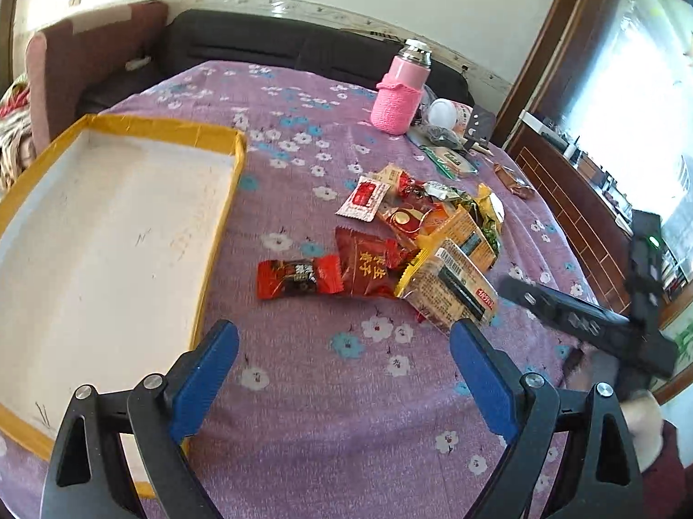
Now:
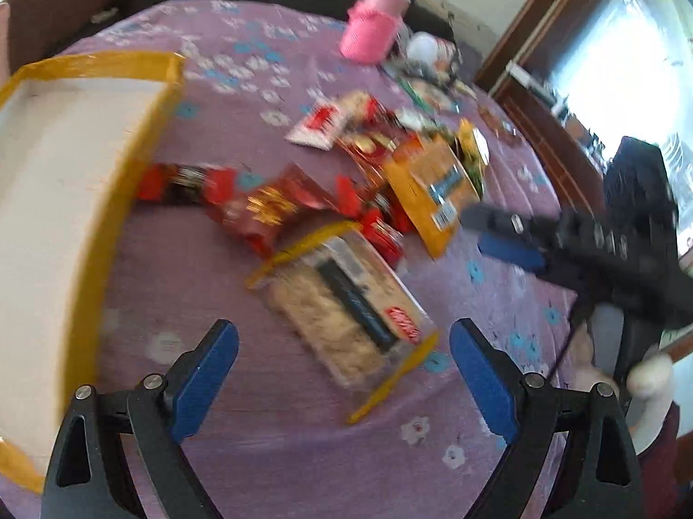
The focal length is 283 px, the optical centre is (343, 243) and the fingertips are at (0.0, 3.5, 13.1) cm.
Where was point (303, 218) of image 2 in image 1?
[360, 280]
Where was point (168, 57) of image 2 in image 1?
[232, 135]
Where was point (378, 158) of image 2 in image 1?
[412, 228]
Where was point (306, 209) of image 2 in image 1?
[362, 273]
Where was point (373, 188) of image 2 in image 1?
[408, 253]
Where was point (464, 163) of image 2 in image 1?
[482, 226]
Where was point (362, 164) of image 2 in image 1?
[399, 234]
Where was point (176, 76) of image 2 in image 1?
[242, 154]
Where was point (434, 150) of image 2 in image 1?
[456, 218]
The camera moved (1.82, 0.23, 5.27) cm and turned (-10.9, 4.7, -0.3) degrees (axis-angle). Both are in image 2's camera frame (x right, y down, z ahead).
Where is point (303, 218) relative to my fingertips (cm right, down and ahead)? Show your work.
Same point in image 1: (360, 280)
Lens distortion: small
Corrected for the turn = (360, 280) rotated by (10.9, -4.7, 0.3) degrees = (337, 226)
Disparity in x = 337 − 303 = 34 px
Pixels from centre = 337 − 343 = -6 px
Depth = (focal length × move right − pixels from centre × move ahead) / disparity = (283 × 1.82 − (-6) × 5.27) / 34 = (515.06 − (-31.62)) / 34 = 546.68 / 34 = 16.1 cm
Right of the camera = (x − centre x) × depth / focal length = (303 − 343) × 16.1 / 283 = -2.3 cm
Down from the camera = (y − centre y) × depth / focal length = (218 − 243) × 16.1 / 283 = -1.4 cm
From the fingertips = (right, down, depth) − fingertips = (-2.3, -1.4, 16.1) − (0.0, 3.5, 13.1) = (-2.3, -4.9, 3.0) cm
Would closing now pinch that exact spot? no
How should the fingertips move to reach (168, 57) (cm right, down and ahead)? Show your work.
Same point in image 1: (232, 135)
Lens distortion: too large to triangulate
Depth ≈ 17.7 cm
Right of the camera ≈ -15.7 cm
Down from the camera ≈ -16.7 cm
From the fingertips = (right, down, depth) − fingertips = (-15.7, -16.7, 17.7) − (0.0, 3.5, 13.1) = (-15.7, -20.2, 4.6) cm
Would closing now pinch that exact spot? no
